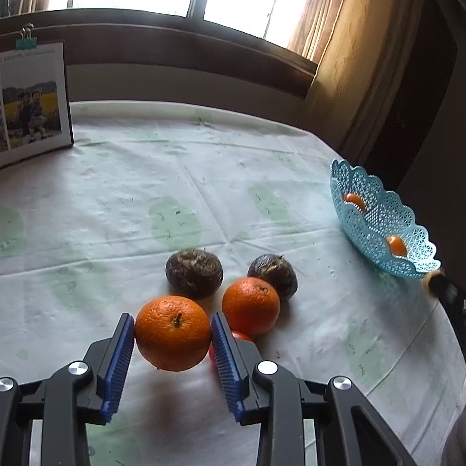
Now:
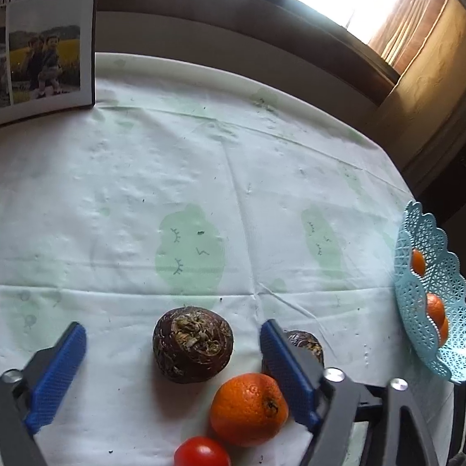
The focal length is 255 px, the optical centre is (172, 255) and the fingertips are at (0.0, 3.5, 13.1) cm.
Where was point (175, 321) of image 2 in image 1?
[179, 255]
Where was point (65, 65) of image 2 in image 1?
[48, 114]
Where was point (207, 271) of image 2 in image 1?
[189, 234]
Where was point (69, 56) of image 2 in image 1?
[50, 106]
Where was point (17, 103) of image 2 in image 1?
[13, 147]
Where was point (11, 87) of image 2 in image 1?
[7, 134]
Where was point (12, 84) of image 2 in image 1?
[8, 132]
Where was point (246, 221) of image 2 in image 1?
[208, 201]
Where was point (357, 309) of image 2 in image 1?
[312, 243]
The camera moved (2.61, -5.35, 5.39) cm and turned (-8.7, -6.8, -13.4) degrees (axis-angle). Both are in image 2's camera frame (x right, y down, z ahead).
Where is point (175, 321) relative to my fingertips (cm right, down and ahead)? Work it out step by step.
Match in image 1: (179, 255)
Lens distortion: small
Corrected for the turn = (179, 255) rotated by (8.7, 6.8, 13.4) degrees = (214, 221)
Disparity in y = 221 - 321 = -100 px
Pixels from centre = 221 - 255 = -34 px
Depth = (focal length × move down - pixels from centre × move ahead) / disparity = (255 × (-5.35) - (-34) × 5.39) / (-100) = (-1364.25 - (-183.26)) / (-100) = -1180.99 / (-100) = 11.8 cm
Right of the camera ≈ 0.1 cm
Down from the camera ≈ 3.2 cm
Offset = (right, down, depth) - fingertips = (0.1, 3.2, 11.8) - (0.0, 3.5, 13.1) = (0.1, -0.3, -1.3) cm
If I closed now, would that point be between the fingertips? yes
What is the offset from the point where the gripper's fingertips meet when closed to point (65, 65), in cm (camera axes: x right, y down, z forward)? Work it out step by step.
Match in image 1: (48, 114)
Lens distortion: too large to triangulate
Estimated depth ≈ 17.1 cm
Right of the camera ≈ -9.9 cm
Down from the camera ≈ -17.6 cm
Offset = (right, down, depth) - fingertips = (-9.9, -17.6, 17.1) - (0.0, 3.5, 13.1) = (-9.9, -21.1, 4.0) cm
If I closed now, would that point be between the fingertips? no
